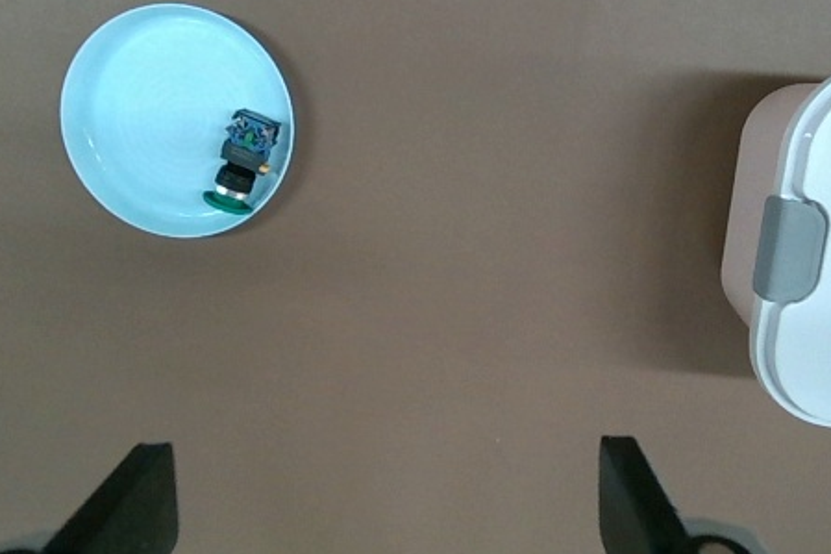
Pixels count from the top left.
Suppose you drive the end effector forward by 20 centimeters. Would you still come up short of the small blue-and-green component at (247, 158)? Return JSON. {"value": true}
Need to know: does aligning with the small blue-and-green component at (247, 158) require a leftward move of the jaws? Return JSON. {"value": true}
